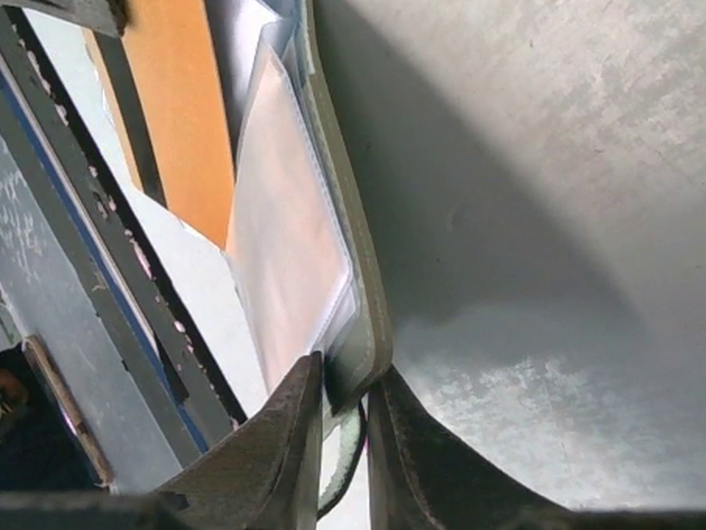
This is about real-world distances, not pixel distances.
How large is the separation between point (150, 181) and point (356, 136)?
86 mm

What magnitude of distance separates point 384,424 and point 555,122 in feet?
0.181

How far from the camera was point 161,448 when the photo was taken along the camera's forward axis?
16.39 inches

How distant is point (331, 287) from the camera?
142mm

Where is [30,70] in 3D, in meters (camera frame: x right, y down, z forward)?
(-0.153, -0.092, 0.320)

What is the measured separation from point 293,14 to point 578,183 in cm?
6.9

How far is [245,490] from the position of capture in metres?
0.077

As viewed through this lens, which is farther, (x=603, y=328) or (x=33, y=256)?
(x=33, y=256)

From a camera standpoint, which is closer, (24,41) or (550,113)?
(550,113)

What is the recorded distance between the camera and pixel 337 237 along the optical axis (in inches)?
5.41

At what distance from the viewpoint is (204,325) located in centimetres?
27.8

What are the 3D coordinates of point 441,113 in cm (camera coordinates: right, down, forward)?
(1.7, -2.8, 12.7)

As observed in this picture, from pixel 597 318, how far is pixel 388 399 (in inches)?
1.55

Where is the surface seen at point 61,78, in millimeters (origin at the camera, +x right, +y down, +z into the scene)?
(-126, -80, 293)

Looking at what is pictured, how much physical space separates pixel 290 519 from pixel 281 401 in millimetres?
42

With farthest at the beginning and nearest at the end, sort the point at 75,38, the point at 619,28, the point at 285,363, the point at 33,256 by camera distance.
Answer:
1. the point at 33,256
2. the point at 75,38
3. the point at 285,363
4. the point at 619,28

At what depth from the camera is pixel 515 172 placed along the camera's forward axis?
119 millimetres

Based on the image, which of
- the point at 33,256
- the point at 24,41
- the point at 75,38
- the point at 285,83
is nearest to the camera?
the point at 285,83

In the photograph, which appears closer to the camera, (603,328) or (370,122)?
(603,328)

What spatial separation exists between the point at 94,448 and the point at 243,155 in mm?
559

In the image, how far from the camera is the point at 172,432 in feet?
1.230

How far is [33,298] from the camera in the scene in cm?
57.8

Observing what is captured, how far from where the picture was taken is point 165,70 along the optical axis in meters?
0.169
